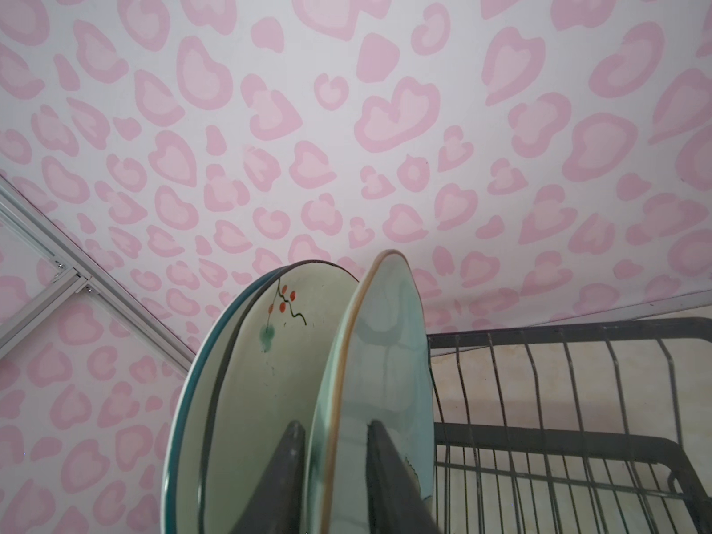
<question>Find which of the surface at column 140, row 501 and the surface at column 282, row 384 lies farther from the camera.</question>
<answer>The surface at column 140, row 501 sits farther back.</answer>
<question>camera to the rack near column 541, row 436 distance pls</question>
<answer>Looks like 340 mm.</answer>
<question>I'm trying to tell which is farther from the camera, the surface at column 169, row 18 or the surface at column 270, row 374.</question>
<answer>The surface at column 169, row 18 sits farther back.</answer>
<question>How far does the camera sit from the surface at column 309, row 189?</question>
<answer>The depth is 421 mm.</answer>
<question>Not the pixel distance, the real one: how far is the surface at column 333, row 200 from the surface at column 169, row 18?</question>
<answer>Approximately 268 mm.</answer>
